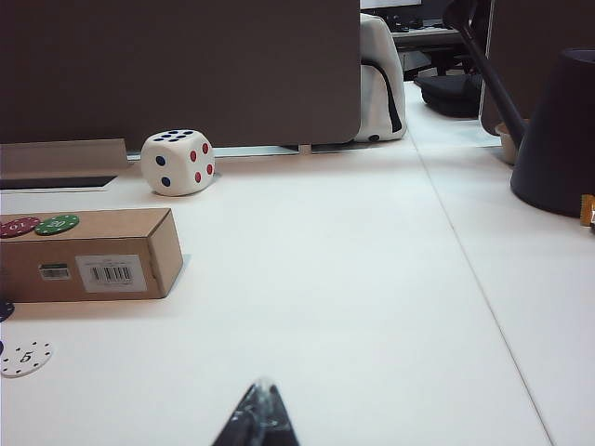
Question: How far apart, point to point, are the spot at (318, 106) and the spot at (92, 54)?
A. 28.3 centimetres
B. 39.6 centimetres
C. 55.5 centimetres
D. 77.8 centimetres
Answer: B. 39.6 centimetres

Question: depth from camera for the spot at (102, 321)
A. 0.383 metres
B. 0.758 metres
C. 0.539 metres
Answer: A. 0.383 metres

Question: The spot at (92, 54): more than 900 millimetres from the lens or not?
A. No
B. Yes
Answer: A. No

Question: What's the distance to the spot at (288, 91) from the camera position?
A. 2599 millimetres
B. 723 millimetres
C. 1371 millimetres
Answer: B. 723 millimetres

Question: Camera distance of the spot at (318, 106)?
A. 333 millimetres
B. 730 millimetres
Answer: B. 730 millimetres

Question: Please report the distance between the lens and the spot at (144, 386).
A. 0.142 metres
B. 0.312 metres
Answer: B. 0.312 metres

